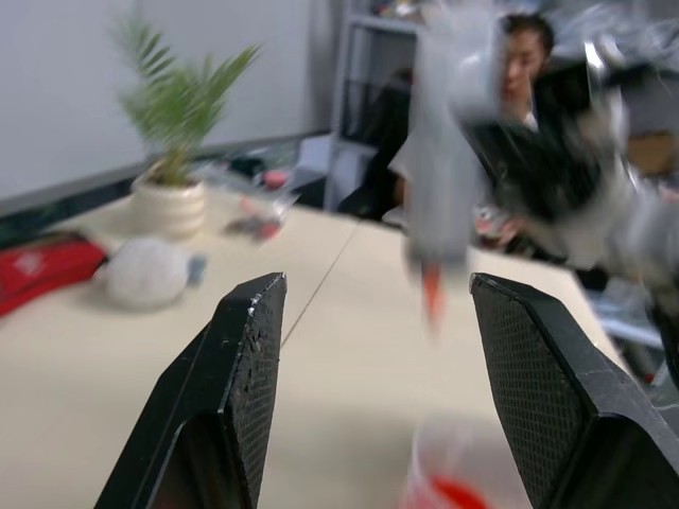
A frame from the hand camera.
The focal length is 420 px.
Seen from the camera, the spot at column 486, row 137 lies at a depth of 7.9 in.
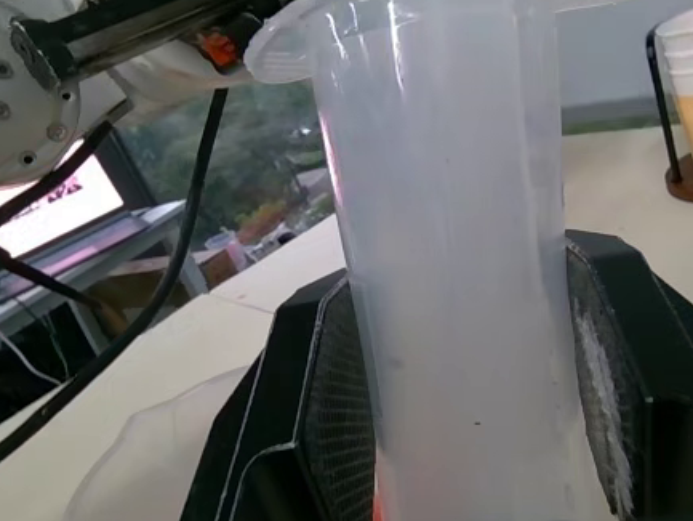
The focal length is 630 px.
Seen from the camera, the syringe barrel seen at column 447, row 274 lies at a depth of 3.3 in.
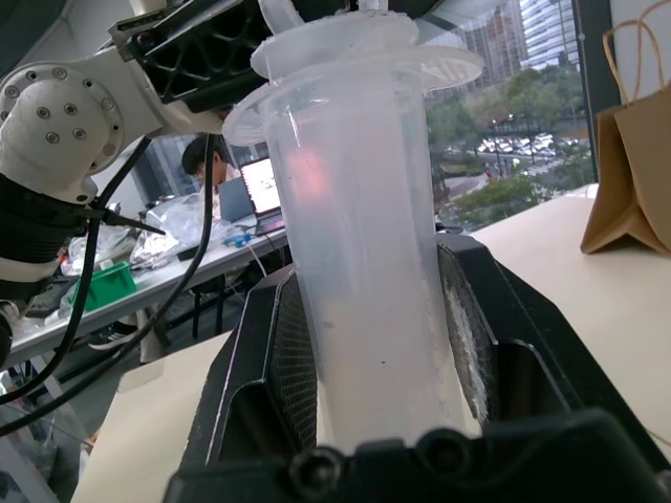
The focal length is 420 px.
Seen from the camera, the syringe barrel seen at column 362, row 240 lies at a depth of 3.3 in.
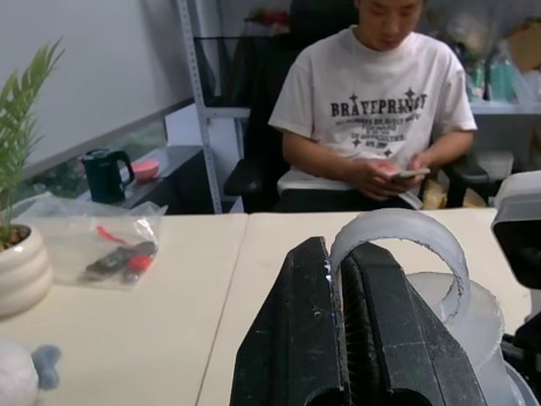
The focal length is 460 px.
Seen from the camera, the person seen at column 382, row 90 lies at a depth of 45.8 in.
